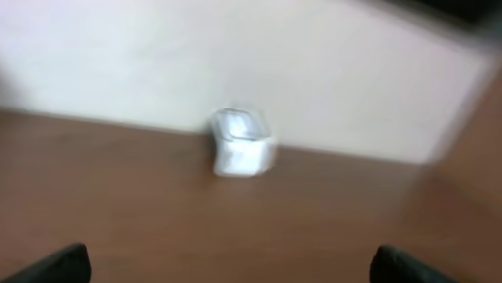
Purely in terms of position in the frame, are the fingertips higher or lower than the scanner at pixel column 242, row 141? lower
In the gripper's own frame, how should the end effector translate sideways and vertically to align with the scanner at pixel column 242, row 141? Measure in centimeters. right by 2.5 cm, down by 13.1 cm
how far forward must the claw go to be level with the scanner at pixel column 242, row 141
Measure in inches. 15.8 in
